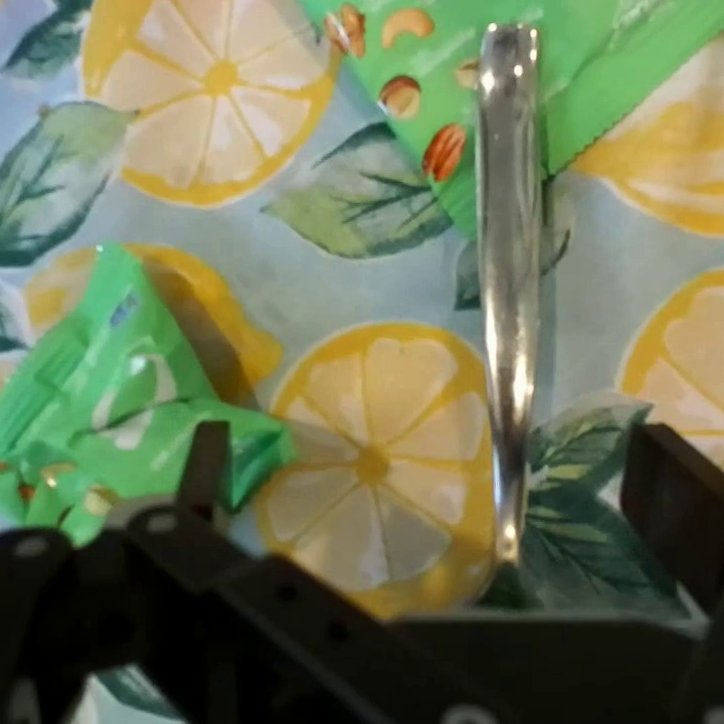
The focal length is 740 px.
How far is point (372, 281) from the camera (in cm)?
20.4
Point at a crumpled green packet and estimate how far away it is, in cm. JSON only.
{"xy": [100, 411], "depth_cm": 17.2}
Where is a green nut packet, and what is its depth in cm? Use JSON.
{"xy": [613, 70], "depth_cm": 19.0}
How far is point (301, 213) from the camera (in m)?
0.207
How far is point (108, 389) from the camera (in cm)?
17.4
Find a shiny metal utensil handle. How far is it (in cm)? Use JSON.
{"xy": [510, 262], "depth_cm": 18.5}
